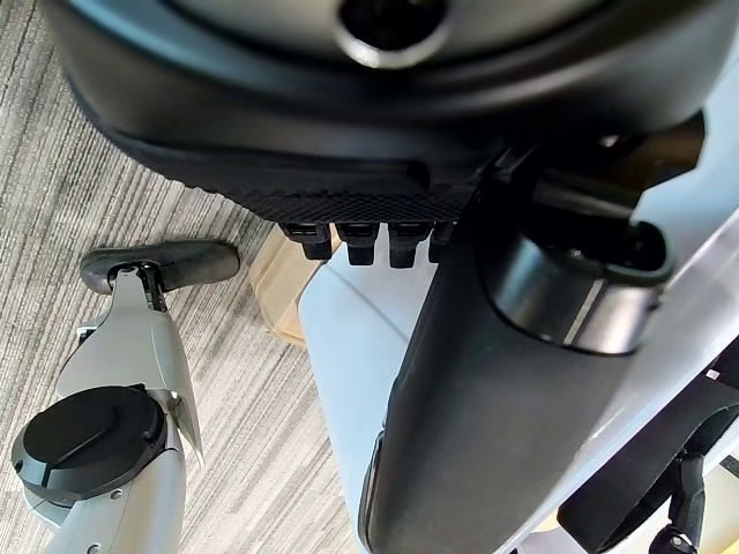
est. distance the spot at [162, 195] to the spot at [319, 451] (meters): 0.68
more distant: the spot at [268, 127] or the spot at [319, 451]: spot at [319, 451]
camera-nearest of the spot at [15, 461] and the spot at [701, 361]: spot at [701, 361]
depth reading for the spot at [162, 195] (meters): 0.46
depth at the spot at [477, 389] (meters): 0.06
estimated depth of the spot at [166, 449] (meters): 0.26
